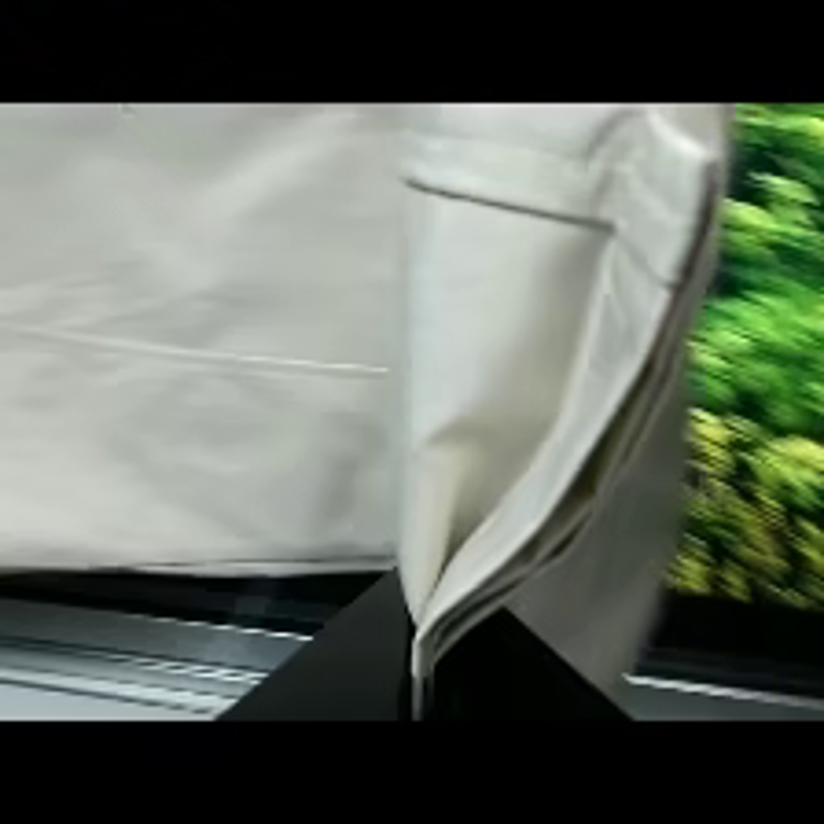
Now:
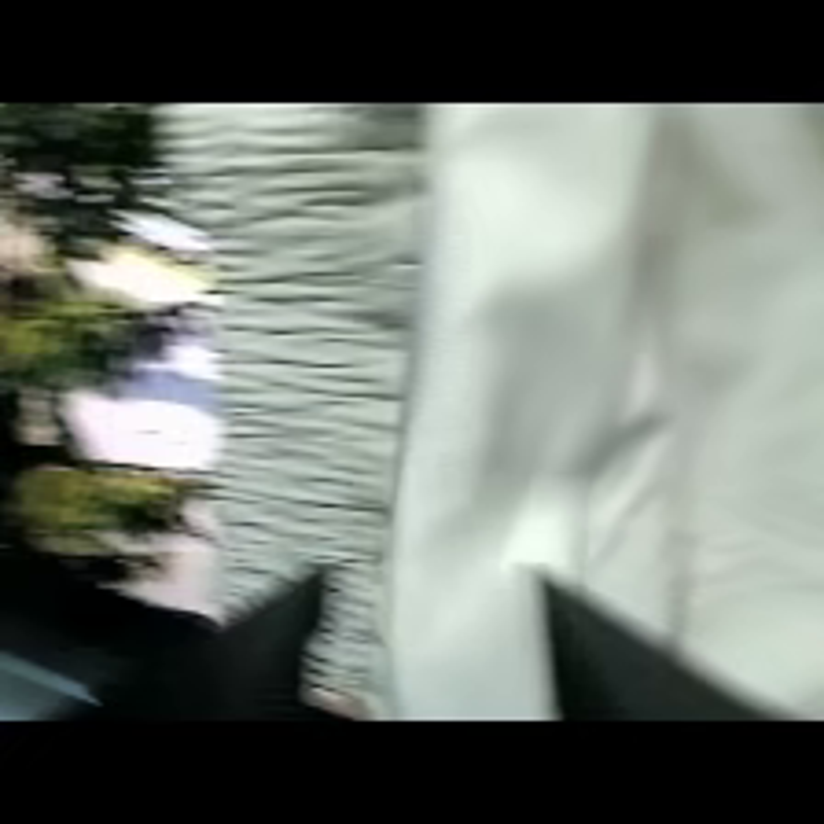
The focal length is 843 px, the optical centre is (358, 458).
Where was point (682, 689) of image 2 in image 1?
on the gripper
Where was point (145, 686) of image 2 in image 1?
on the gripper
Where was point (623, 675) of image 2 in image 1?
on the gripper
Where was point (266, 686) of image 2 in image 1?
on the gripper
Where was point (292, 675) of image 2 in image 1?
on the gripper
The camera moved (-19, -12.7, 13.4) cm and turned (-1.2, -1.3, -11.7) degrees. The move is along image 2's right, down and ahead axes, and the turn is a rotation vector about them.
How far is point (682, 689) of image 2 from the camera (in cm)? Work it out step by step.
Same point in image 1: it moves with the camera, so can't triangulate
Depth by eye ≈ 11.2 cm
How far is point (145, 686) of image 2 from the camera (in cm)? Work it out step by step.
Same point in image 1: it moves with the camera, so can't triangulate
Depth by eye ≈ 11.1 cm
